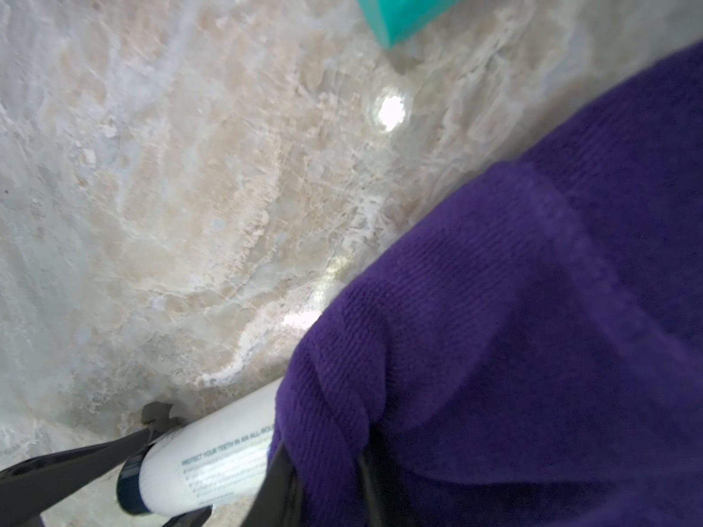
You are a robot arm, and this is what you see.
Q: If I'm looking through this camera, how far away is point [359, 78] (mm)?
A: Maybe 84 millimeters.
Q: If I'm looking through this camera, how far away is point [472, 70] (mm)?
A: Maybe 77 millimeters.
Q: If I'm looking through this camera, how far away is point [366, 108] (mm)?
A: Maybe 86 millimeters.
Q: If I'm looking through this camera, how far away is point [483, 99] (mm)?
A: Maybe 79 millimeters.
